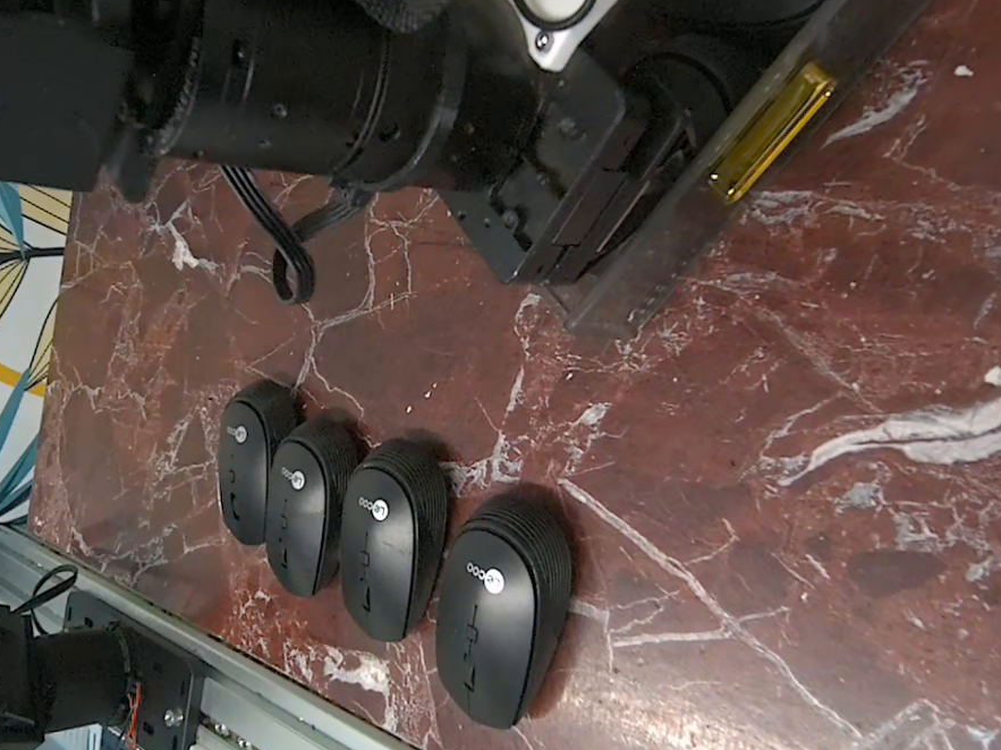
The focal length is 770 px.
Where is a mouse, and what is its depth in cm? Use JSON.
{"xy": [510, 554], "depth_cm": 33.5}
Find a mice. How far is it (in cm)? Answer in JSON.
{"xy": [314, 459], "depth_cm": 42.9}
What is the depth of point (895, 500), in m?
0.27
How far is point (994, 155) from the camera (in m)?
0.26
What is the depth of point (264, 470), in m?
0.47
